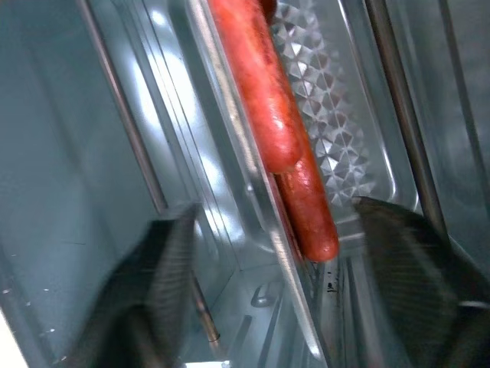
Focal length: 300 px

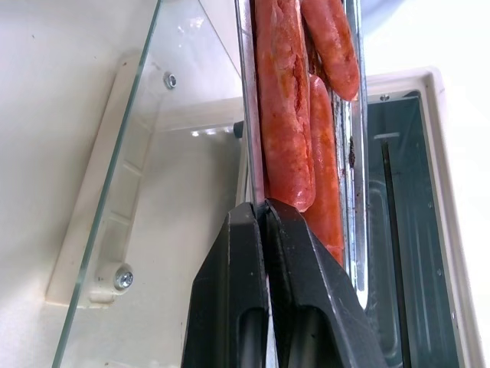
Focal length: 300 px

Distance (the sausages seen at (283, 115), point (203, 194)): 21 centimetres
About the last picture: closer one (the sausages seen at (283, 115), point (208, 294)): point (208, 294)
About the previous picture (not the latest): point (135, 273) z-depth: 7 centimetres
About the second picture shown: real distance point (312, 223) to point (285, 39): 7 centimetres
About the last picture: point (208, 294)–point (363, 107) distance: 14 centimetres
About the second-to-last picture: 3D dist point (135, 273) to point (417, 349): 7 centimetres
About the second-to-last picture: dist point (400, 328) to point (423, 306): 1 centimetre
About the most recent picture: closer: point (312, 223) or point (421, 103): point (312, 223)
